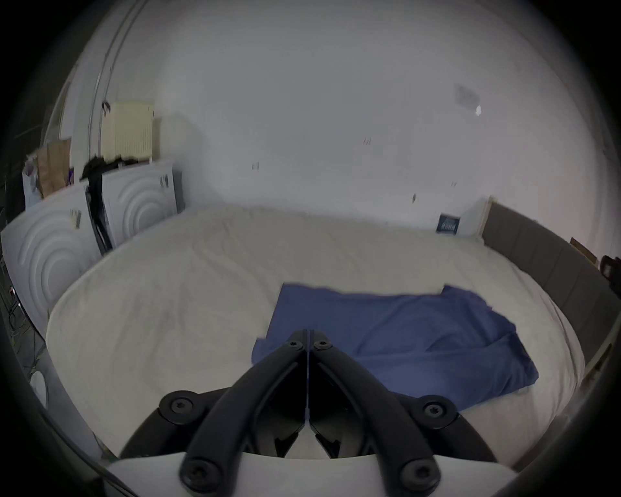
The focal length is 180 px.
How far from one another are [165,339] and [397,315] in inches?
19.07

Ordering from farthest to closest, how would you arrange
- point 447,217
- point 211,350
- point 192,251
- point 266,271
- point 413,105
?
point 447,217 → point 413,105 → point 192,251 → point 266,271 → point 211,350

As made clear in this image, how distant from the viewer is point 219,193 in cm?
112.3

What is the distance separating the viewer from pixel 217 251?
54.0cm

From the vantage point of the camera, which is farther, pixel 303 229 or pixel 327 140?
pixel 327 140

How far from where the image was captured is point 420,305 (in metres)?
0.379

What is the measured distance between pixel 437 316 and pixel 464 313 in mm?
94

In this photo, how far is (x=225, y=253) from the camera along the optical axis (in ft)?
1.748

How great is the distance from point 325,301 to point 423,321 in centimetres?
22.8

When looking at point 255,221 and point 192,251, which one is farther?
point 255,221

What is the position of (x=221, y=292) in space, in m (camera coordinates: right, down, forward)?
(-0.208, 0.099, 0.390)

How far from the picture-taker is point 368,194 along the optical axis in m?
1.012

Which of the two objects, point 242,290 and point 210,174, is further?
point 210,174

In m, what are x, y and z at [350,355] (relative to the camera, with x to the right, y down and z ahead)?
(0.068, 0.182, 0.280)

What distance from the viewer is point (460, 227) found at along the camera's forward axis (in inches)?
39.31

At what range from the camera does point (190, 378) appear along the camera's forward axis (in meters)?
0.208

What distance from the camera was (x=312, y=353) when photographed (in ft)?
0.267

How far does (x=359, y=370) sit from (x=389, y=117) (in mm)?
1148

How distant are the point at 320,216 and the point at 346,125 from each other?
1.774 feet

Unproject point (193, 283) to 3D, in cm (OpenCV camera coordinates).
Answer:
(-29.5, 8.6, 40.1)

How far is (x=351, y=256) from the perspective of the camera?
58.2 cm

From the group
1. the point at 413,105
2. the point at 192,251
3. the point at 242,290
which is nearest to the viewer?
the point at 242,290

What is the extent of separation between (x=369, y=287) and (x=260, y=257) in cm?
31.9
